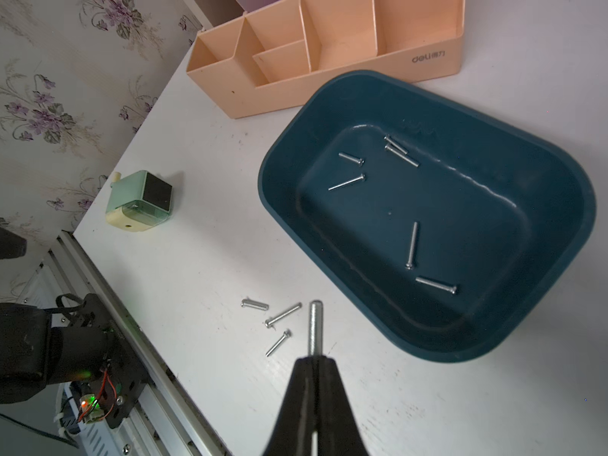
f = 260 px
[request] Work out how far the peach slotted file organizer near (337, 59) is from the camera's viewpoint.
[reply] 32.2 centimetres.
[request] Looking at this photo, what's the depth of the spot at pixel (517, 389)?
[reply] 18.7 centimetres.
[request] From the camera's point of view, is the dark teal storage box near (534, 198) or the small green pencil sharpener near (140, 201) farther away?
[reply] The small green pencil sharpener.
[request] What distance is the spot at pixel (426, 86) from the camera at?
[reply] 29.0 centimetres.
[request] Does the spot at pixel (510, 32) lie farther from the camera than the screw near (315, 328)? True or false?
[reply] True.
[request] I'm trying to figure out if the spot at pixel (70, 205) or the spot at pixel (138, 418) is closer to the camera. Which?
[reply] The spot at pixel (138, 418).
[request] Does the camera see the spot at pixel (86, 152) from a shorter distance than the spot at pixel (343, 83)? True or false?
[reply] False.
